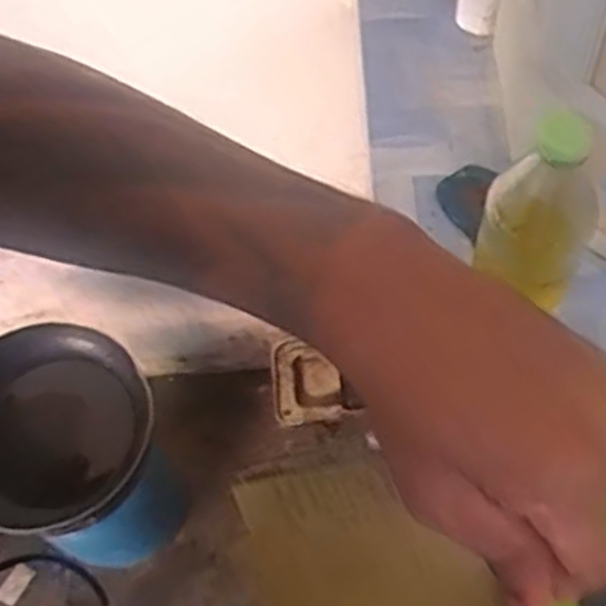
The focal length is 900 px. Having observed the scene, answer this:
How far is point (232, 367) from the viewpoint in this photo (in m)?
1.572

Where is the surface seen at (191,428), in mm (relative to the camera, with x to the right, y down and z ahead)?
(-179, 208, 1538)

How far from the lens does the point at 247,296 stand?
307mm

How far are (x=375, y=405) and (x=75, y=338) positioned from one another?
3.229 ft

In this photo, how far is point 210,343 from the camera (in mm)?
1516

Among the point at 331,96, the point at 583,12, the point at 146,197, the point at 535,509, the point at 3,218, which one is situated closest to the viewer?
the point at 535,509

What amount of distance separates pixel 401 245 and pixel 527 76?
334 millimetres

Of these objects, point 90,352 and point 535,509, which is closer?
point 535,509

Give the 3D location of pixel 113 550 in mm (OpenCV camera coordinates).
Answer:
(-259, 347, 1321)

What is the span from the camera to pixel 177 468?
4.952ft

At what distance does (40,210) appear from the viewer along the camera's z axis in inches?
13.22

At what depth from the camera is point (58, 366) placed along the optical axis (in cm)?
121.7

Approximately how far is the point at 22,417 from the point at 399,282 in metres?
1.027

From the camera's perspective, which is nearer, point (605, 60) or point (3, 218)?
point (3, 218)

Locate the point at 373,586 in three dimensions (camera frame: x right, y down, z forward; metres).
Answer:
(0.027, 0.107, 0.338)

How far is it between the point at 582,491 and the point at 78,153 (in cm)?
19.4

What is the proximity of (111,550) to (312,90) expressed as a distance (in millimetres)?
740

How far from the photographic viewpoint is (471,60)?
684mm

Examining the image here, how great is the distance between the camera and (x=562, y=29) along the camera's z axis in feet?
1.616

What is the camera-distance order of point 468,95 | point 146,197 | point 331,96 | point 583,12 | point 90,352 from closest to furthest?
point 146,197
point 583,12
point 468,95
point 331,96
point 90,352

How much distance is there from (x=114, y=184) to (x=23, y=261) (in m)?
0.975

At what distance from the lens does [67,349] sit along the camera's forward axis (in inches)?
47.76
